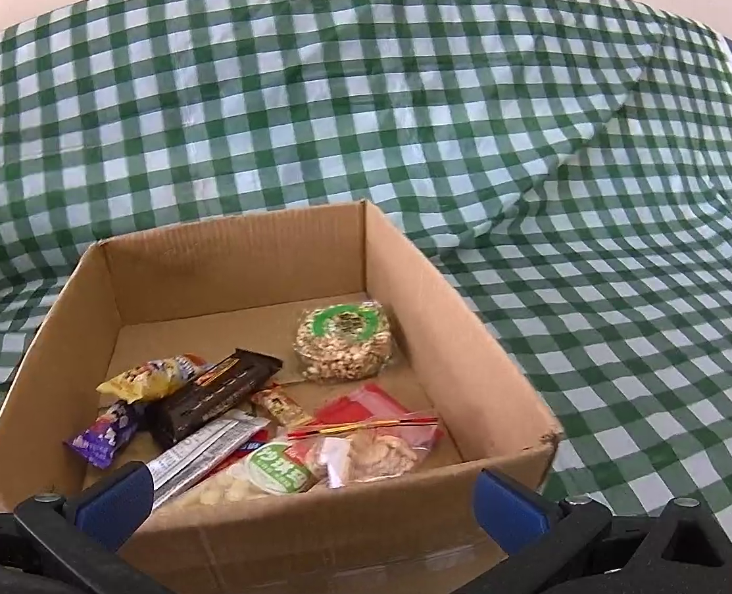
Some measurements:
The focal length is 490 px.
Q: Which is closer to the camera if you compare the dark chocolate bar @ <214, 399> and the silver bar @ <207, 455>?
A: silver bar
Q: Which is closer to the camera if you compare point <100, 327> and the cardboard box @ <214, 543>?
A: cardboard box @ <214, 543>
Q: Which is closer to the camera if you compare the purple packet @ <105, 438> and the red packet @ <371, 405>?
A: purple packet
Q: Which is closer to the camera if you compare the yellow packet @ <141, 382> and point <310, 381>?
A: yellow packet @ <141, 382>
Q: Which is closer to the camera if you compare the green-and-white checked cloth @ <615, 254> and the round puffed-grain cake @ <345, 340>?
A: round puffed-grain cake
